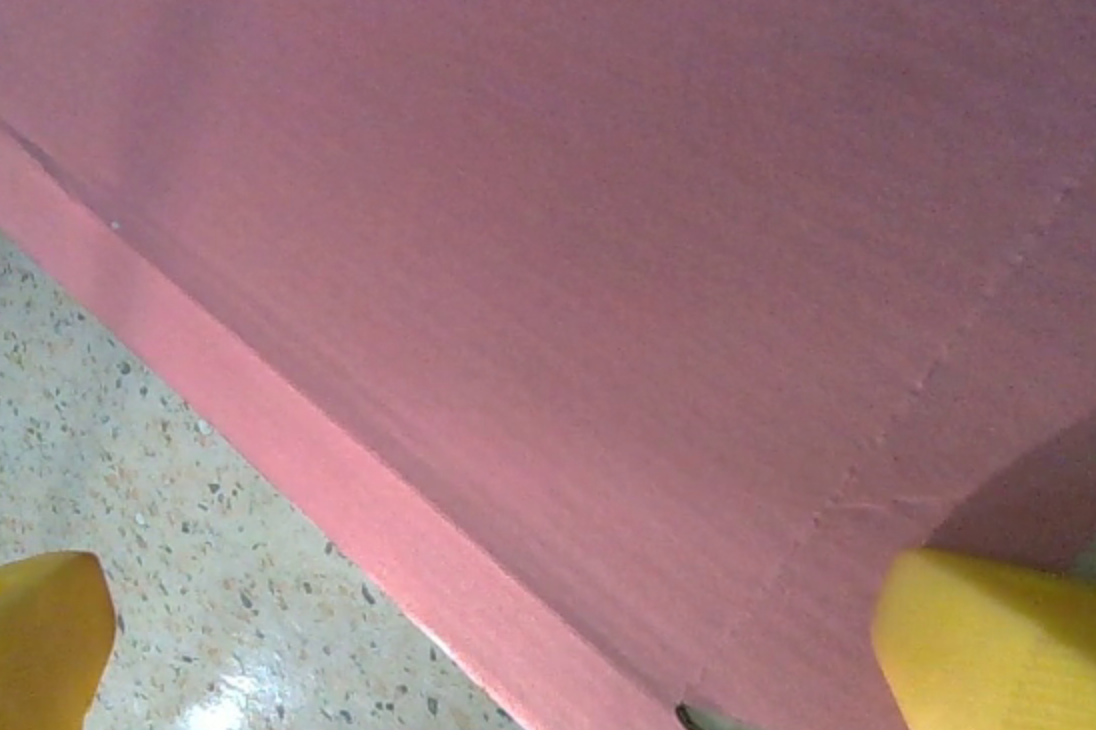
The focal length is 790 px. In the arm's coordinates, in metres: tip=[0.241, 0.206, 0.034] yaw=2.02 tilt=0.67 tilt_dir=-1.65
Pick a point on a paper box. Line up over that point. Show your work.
Paper box: at (543, 173)
Going straight down, the gripper lands at: (596, 514)
Offset right in the picture ≈ -0.007 m
Offset up in the picture ≈ 0.049 m
Picture right, in the arm's axes = (cos(yaw), sin(yaw)) = (cos(2.02), sin(2.02)) = (-0.434, 0.901)
Picture up, in the arm's axes = (-sin(yaw), cos(yaw)) = (-0.901, -0.434)
Move = offset right × picture right + offset up × picture up = -0.007 × (-0.434, 0.901) + 0.049 × (-0.901, -0.434) = (-0.041, -0.028) m
Target = tip + move = (0.241, 0.206) + (-0.041, -0.028) = (0.200, 0.178) m
Distance to move = √((-0.041)² + (-0.028)²) = 0.050 m
Lined up before moving (within 0.02 m)? 0.050 ≥ 0.02, so no
